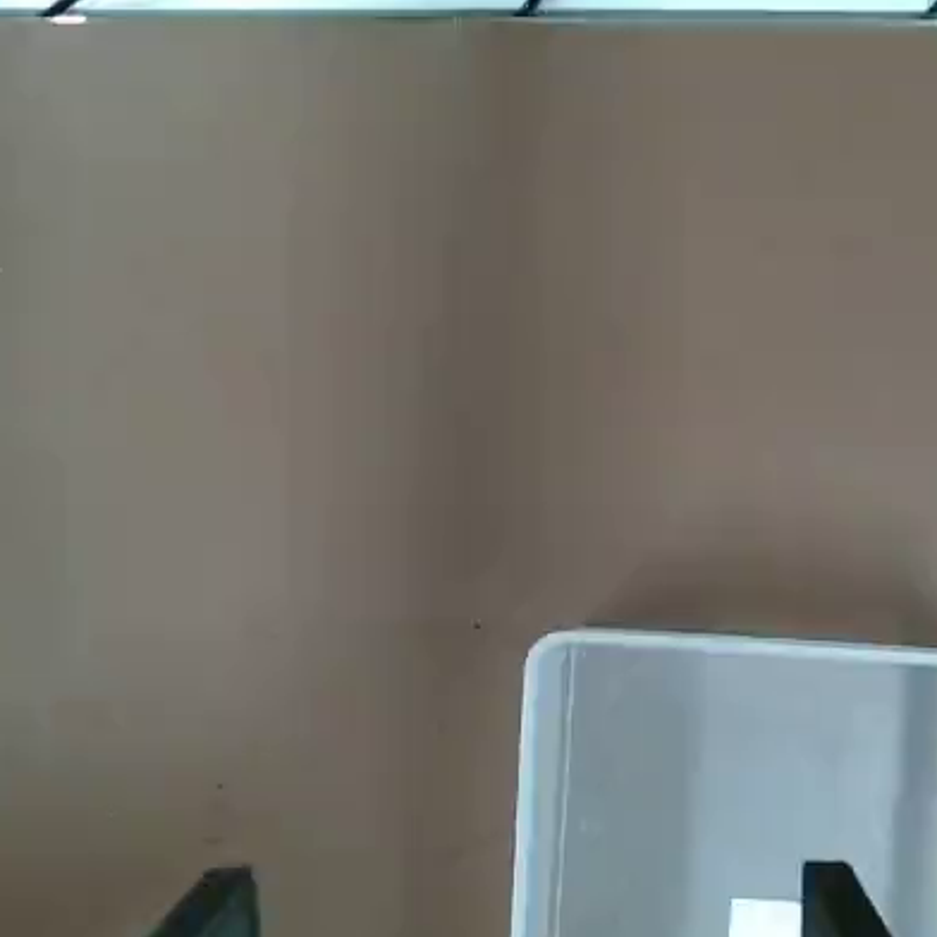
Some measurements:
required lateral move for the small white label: right
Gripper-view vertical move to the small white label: down
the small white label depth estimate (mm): 461
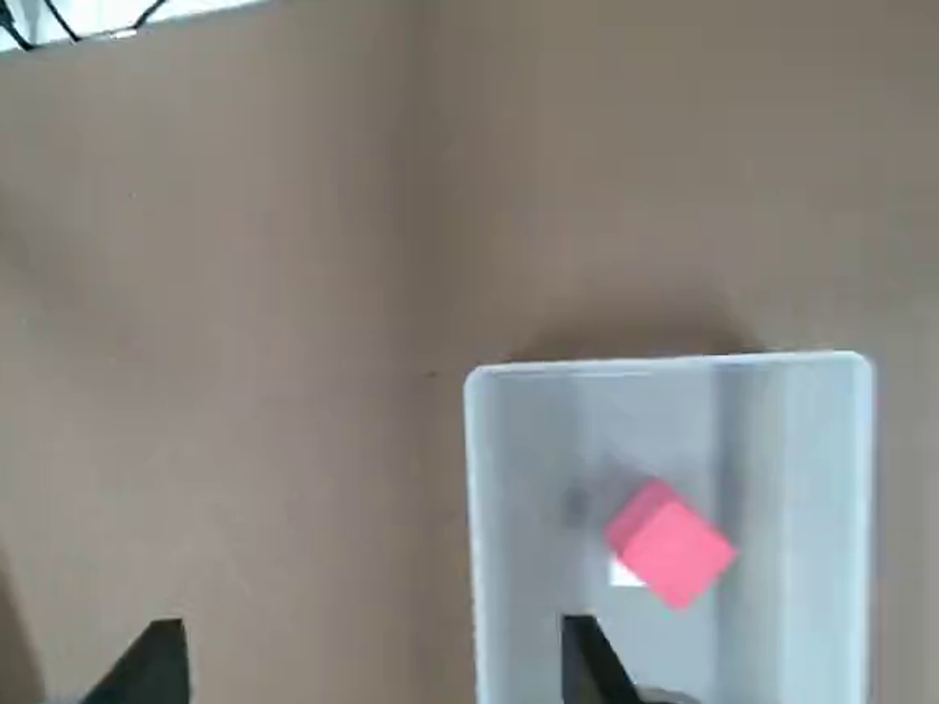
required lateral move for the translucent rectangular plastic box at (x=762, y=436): right
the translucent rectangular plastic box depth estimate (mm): 473
